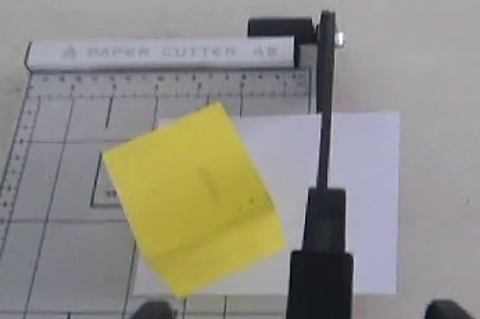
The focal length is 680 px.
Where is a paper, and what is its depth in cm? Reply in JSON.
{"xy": [199, 205], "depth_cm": 29.7}
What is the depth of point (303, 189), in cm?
36.2
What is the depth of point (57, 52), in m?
0.414
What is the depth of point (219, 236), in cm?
29.9
